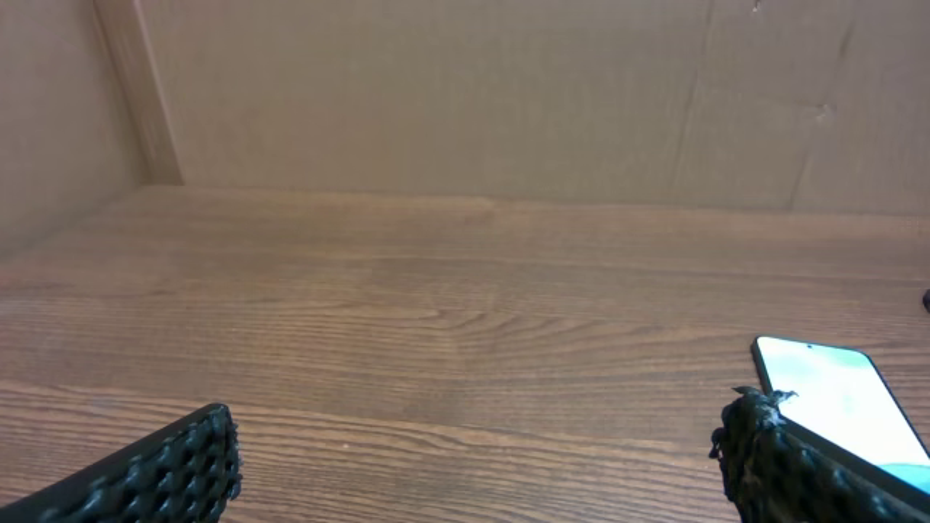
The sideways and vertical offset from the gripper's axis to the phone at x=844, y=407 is 243 mm right and 143 mm down.
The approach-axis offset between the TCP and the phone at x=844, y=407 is 158 mm.
